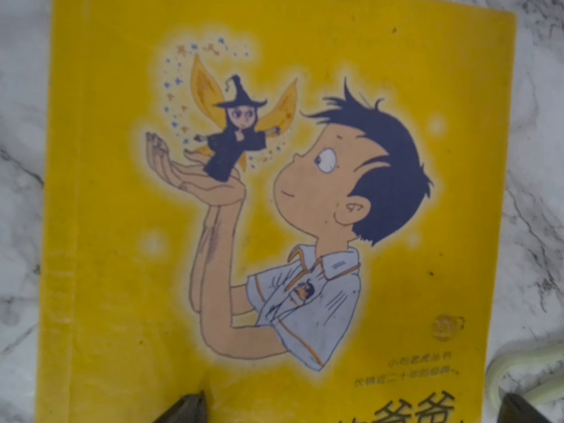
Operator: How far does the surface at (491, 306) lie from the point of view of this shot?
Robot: About 10.3 centimeters.
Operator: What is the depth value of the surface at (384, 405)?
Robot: Maybe 10.3 centimeters.
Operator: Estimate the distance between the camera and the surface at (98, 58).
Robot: Maybe 10.4 centimeters.
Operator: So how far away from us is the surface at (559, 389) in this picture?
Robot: The camera is 10.0 centimeters from the surface at (559, 389).
